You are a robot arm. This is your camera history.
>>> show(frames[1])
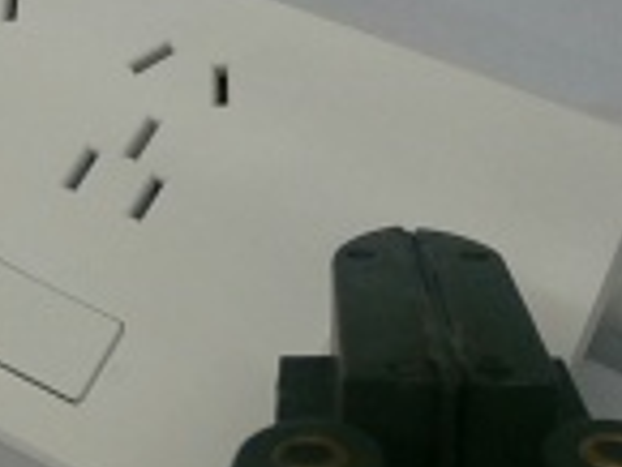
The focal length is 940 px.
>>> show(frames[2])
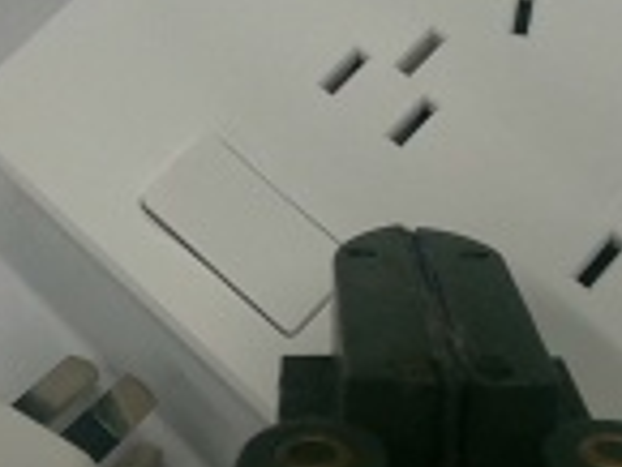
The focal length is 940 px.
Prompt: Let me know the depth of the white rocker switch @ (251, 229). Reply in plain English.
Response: 12.5 centimetres.

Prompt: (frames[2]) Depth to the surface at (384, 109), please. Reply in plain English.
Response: Estimated at 12.9 centimetres.

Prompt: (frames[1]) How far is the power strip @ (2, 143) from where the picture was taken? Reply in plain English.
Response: Maybe 15.7 centimetres.

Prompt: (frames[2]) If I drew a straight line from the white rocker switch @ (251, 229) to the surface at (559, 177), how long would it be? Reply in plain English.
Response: About 4.1 centimetres.

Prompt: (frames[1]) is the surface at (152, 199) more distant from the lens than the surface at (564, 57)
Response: No

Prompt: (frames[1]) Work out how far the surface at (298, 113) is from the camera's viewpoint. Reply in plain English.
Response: Roughly 15.5 centimetres from the viewpoint.

